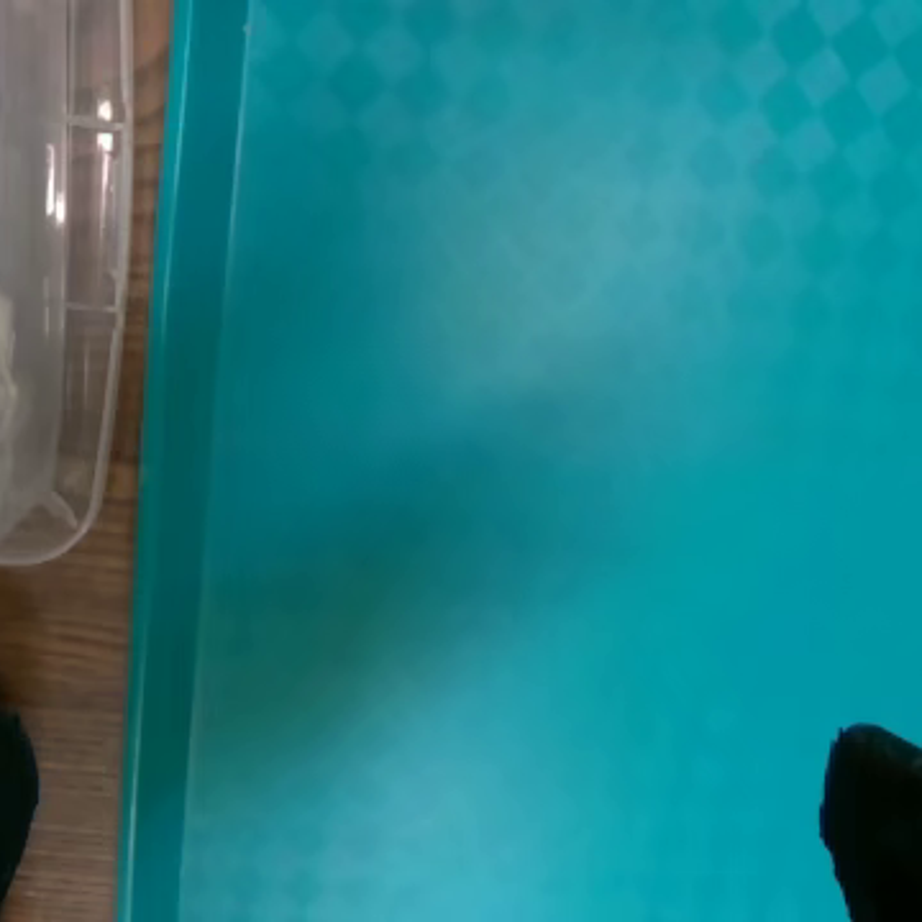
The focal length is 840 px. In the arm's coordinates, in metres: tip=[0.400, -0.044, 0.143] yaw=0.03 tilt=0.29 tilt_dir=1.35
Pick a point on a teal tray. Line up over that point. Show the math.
Teal tray: at (631, 267)
Where the gripper would land: (392, 491)
Error right in the image ≈ 0.066 m
Error up in the image ≈ 0.063 m
Image right, in the arm's axes = (cos(yaw), sin(yaw)) = (cos(0.03), sin(0.03)) = (1.000, 0.030)
Image up, in the arm's axes = (-sin(yaw), cos(yaw)) = (-0.030, 1.000)
Move = error right * image right + error up * image up = 0.066 * (1.000, 0.030) + 0.063 * (-0.030, 1.000) = (0.064, 0.065) m
Target = tip + move = (0.400, -0.044) + (0.064, 0.065) = (0.464, 0.021) m
Length of the move = sqrt(0.064^2 + 0.065^2) = 0.091 m
Lined up before moving (within 0.02 m)? 0.091 >= 0.02, so no
